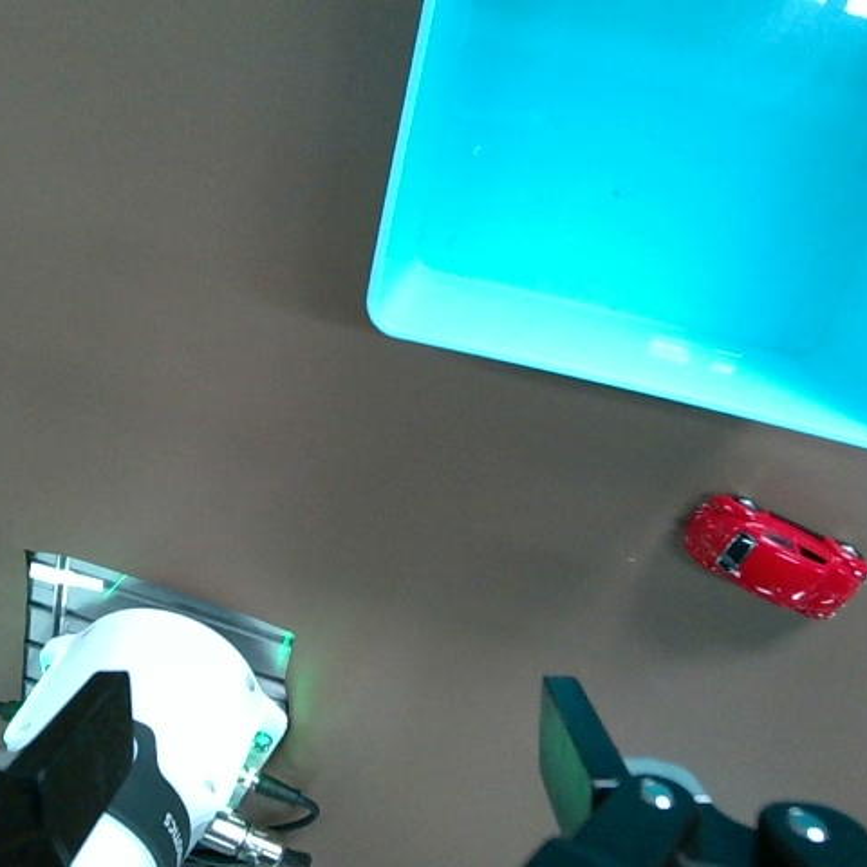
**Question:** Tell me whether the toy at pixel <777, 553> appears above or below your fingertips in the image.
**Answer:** above

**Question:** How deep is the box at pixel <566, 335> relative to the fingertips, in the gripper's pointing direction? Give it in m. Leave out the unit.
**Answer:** 0.176

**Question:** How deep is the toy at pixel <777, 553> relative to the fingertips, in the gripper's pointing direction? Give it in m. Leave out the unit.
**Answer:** 0.218

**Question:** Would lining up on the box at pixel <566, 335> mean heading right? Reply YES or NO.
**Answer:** YES

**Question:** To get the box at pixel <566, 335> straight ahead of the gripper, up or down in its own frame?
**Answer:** up

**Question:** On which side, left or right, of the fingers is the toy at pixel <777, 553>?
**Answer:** right

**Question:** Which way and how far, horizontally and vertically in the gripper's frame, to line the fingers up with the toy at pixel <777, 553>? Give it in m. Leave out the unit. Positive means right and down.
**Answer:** [0.229, 0.031]

